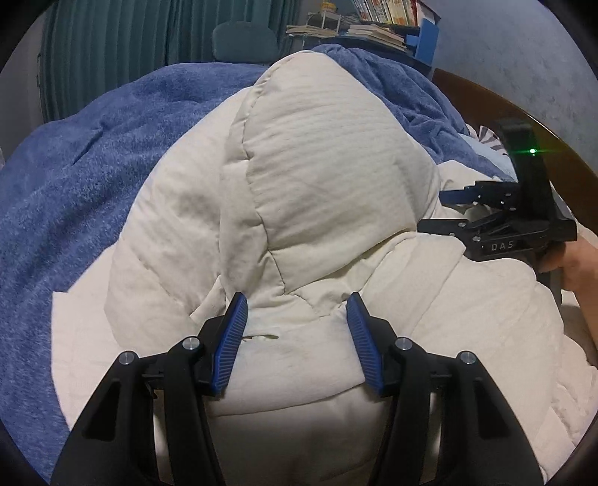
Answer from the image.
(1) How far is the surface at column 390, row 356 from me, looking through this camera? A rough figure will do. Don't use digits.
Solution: three inches
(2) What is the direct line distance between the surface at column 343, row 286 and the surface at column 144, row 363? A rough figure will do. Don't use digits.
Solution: four inches
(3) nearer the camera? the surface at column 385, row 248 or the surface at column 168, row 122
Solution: the surface at column 385, row 248
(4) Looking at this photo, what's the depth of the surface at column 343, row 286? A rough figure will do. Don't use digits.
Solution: five inches
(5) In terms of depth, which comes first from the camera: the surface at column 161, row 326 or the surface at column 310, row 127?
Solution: the surface at column 161, row 326
